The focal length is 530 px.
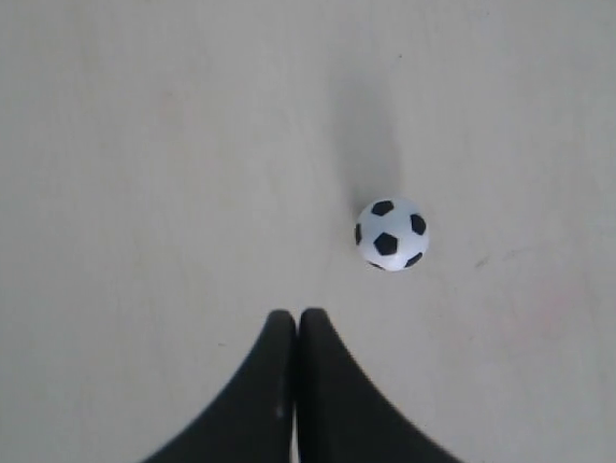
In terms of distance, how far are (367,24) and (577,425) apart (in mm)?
247

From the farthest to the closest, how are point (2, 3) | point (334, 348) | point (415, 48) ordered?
1. point (415, 48)
2. point (2, 3)
3. point (334, 348)

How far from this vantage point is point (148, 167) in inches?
9.93

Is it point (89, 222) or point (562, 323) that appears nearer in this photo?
point (89, 222)

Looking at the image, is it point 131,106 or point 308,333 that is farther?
point 131,106

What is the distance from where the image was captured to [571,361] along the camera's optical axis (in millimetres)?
301

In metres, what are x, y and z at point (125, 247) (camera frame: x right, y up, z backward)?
(-0.086, -0.007, -0.249)

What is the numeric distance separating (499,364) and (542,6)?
20.2cm

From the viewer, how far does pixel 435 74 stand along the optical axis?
0.936 feet

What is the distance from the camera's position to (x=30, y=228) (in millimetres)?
241

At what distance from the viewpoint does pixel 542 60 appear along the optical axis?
30.0 centimetres

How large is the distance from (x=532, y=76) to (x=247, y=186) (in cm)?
17.3

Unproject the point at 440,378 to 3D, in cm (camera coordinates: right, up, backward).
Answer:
(6.9, -7.6, -28.3)

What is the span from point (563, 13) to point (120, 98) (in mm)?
250

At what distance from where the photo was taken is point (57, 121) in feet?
0.797

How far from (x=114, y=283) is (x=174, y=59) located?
0.111 metres

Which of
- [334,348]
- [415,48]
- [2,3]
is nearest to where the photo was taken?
[334,348]

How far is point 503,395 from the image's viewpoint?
0.291m

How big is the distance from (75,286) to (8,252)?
3.3 cm

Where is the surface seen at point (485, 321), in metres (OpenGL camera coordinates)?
(0.095, -0.048, -0.289)

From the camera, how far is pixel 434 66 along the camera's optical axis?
28.5cm

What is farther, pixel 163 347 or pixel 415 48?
pixel 415 48

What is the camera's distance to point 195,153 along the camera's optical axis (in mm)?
257
